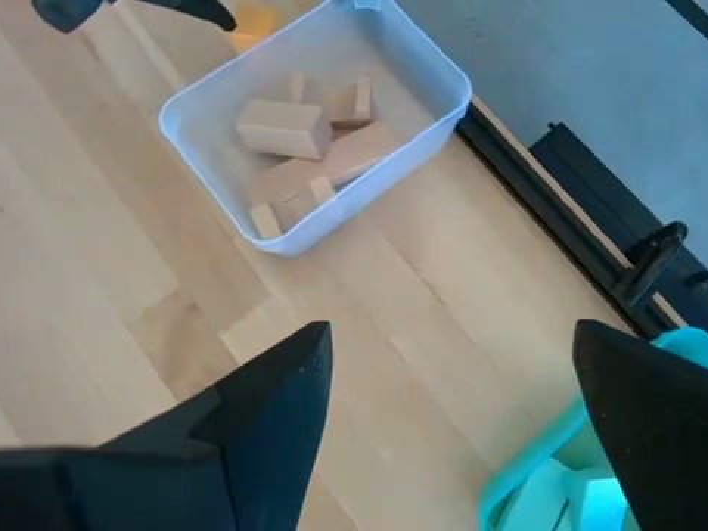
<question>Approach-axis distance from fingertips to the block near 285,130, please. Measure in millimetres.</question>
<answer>About 263 millimetres</answer>
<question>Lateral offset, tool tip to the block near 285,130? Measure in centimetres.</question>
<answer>Left by 10.3 centimetres</answer>
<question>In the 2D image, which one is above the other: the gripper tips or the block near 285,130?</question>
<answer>The block near 285,130</answer>
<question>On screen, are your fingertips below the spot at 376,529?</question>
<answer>No</answer>
